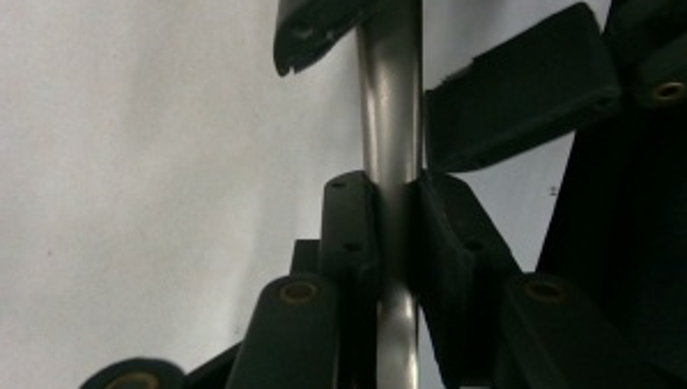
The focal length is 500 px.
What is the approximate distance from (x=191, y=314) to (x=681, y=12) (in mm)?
139

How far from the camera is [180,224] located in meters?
0.142

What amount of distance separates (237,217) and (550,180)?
0.097 meters

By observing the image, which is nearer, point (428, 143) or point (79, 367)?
point (428, 143)

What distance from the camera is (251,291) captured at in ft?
0.485

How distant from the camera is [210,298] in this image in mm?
147

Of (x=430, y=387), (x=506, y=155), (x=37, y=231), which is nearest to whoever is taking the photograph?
(x=506, y=155)

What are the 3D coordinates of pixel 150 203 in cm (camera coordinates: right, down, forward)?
(-5.4, 0.2, 14.0)

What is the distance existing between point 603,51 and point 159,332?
133 millimetres

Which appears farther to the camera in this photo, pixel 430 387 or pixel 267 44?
pixel 430 387

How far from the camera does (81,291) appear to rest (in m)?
0.141

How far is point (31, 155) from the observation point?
134 millimetres

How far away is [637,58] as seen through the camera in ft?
0.300

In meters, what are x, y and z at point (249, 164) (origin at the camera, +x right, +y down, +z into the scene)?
(-0.027, -0.009, 0.142)

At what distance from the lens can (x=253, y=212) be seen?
0.474 feet

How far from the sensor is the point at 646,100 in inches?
3.58
